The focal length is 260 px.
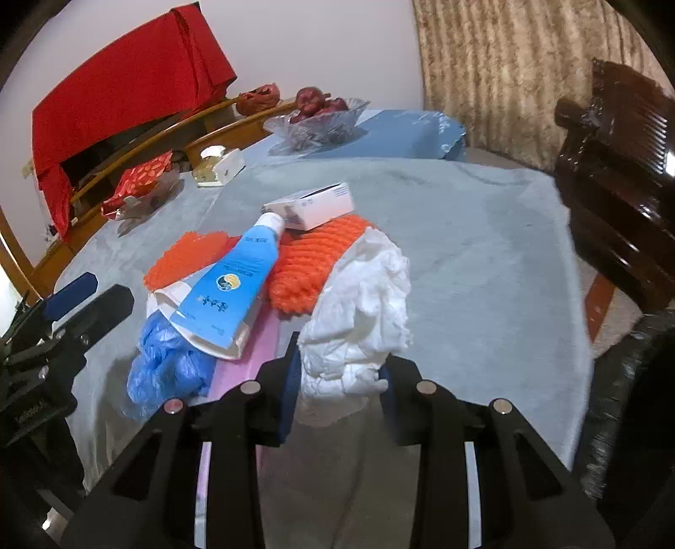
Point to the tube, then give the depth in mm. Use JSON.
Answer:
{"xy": [230, 287], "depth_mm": 171}

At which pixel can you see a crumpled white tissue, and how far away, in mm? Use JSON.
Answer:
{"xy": [363, 308], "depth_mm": 86}

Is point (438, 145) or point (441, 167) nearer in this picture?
point (441, 167)

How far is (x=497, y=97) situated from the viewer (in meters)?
1.295

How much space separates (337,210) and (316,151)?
376 mm

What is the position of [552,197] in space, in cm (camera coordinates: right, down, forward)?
(24.8, -9.2, 21.3)

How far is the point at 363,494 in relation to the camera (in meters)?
0.106

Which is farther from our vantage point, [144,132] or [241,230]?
[144,132]

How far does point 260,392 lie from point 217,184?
556mm

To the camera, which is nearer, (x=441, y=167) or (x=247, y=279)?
(x=247, y=279)

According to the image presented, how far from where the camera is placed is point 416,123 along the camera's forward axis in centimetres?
61.4

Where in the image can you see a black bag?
(625, 406)

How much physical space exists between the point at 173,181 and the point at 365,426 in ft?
2.320

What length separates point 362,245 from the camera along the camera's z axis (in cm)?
10.4

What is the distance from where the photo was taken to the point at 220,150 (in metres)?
0.485

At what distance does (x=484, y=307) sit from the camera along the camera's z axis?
176 mm

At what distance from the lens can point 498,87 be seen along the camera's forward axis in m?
1.233

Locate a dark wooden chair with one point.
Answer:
(616, 178)

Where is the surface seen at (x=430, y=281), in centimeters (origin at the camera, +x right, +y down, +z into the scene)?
(7.6, 0.4, 20.6)

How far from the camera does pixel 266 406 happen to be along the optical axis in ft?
0.231

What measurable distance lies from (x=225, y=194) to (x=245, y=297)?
365 mm
